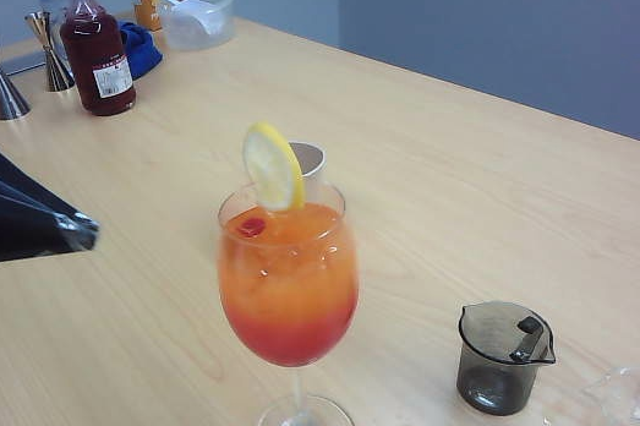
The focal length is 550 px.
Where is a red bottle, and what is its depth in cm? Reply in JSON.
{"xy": [98, 52], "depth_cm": 83.3}
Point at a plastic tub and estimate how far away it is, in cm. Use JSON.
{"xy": [192, 20], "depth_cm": 107.6}
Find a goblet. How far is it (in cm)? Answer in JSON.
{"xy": [289, 280], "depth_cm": 26.6}
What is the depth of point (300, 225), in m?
0.29
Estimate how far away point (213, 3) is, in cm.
111.1
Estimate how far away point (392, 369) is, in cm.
44.4
